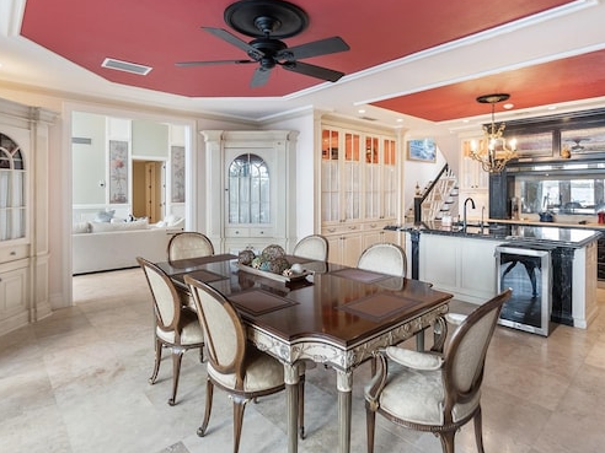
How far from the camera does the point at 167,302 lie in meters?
2.51

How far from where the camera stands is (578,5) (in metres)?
2.22

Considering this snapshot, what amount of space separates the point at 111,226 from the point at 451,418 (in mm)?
6431

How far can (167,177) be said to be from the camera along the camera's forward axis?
34.3 ft

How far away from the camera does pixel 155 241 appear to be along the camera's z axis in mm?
6933

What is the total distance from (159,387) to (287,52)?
8.22 ft

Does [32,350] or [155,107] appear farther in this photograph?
[155,107]

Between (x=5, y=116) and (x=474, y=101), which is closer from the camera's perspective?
(x=5, y=116)

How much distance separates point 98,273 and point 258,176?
3360mm

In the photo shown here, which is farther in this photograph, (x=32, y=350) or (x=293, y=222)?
(x=293, y=222)

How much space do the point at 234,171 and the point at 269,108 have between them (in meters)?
1.09

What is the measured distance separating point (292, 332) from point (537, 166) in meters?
5.97

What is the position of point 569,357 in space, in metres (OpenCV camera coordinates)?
(2.27, 1.11, 2.99)

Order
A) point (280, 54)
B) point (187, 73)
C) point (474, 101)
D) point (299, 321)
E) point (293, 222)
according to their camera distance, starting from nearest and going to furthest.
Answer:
point (299, 321) → point (280, 54) → point (187, 73) → point (474, 101) → point (293, 222)

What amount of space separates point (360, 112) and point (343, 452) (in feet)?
15.5

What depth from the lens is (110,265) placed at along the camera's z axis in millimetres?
6578

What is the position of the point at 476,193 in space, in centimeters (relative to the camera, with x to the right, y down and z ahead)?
(342, -66, 693)

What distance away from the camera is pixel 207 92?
4499 mm

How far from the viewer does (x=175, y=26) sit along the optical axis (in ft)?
8.75

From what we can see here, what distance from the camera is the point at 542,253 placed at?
3.43m

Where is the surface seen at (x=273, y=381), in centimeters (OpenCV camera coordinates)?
(-15, 82, 196)

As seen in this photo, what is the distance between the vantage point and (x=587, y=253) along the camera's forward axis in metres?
3.60

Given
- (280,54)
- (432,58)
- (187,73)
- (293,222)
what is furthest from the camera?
(293,222)
